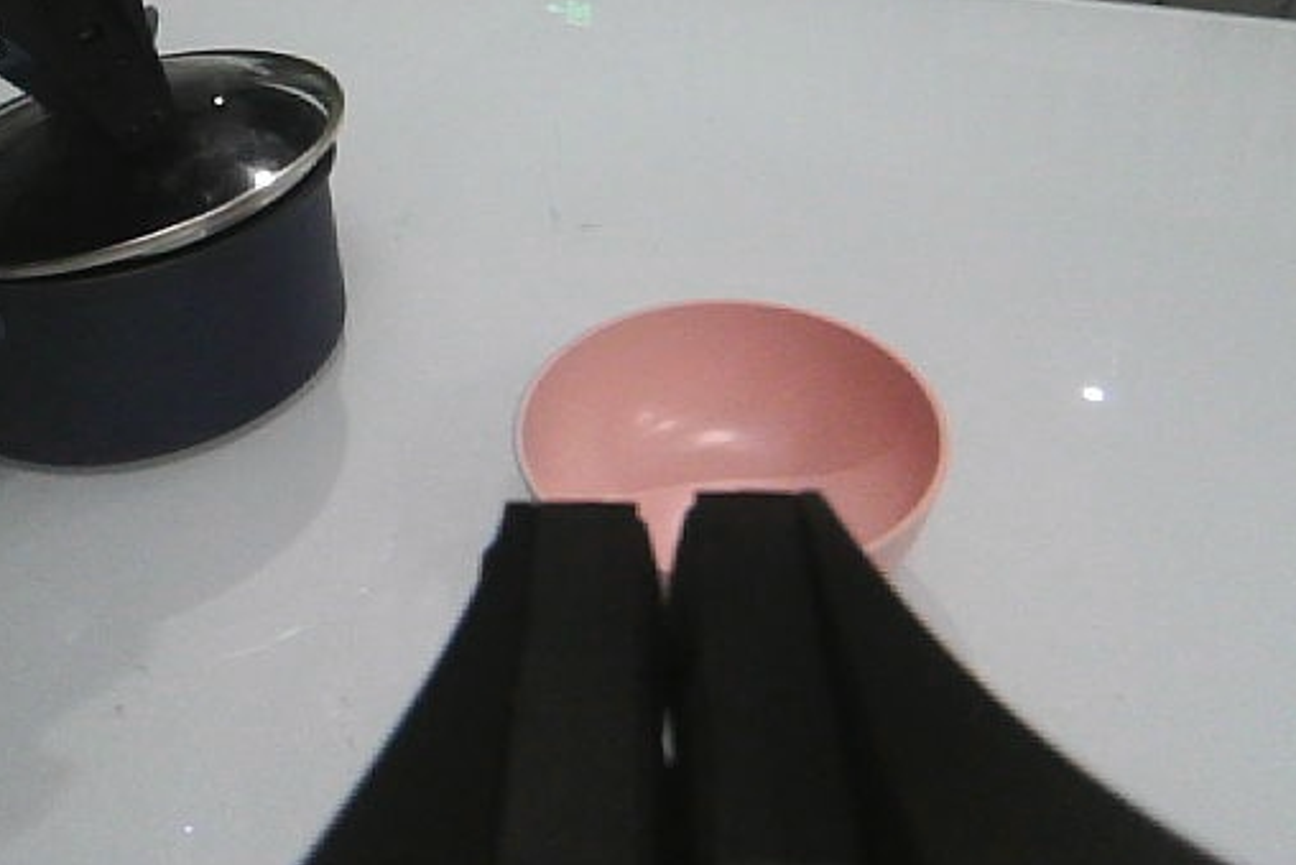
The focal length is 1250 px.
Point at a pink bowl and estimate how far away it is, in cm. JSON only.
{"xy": [674, 404], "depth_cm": 45.1}
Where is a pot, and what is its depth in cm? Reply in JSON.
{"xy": [108, 304], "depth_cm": 41.8}
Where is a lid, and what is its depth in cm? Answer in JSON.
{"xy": [11, 195], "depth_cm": 44.5}
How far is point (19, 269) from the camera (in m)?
0.41
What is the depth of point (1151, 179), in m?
0.64
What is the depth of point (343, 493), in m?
0.45
